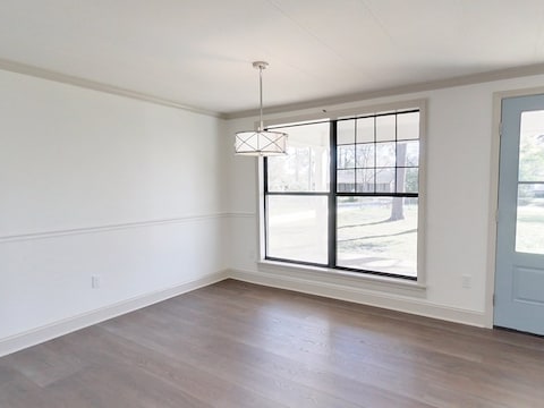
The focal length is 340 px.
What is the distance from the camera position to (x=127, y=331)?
136 inches

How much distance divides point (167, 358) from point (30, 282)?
144 centimetres

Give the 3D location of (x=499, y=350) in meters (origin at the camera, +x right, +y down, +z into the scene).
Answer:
(1.91, 1.24, 2.75)

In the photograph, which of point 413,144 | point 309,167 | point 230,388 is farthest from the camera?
point 309,167

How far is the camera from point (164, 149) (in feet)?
14.2

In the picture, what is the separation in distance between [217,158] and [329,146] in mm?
1689

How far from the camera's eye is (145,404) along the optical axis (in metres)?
2.31

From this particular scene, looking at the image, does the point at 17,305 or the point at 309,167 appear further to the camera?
the point at 309,167

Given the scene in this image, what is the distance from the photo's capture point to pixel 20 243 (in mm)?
3161

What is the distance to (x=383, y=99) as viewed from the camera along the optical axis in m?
3.70

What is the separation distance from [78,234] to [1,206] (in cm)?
67

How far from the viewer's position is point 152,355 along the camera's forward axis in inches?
116

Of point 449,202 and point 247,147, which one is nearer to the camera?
point 247,147

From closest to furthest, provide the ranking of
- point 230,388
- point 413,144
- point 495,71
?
point 230,388 < point 495,71 < point 413,144

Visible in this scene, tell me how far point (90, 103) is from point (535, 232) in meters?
4.41

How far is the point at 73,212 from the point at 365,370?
303 centimetres

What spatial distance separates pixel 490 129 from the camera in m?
3.09

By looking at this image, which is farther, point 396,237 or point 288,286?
point 288,286

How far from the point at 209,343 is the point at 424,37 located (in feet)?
9.86

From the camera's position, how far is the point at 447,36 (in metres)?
2.28

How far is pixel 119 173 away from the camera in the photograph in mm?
3863

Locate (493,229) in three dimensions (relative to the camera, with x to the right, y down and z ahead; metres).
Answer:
(2.11, 0.24, 3.12)

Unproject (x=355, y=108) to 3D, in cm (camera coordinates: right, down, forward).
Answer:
(97, -110, 390)
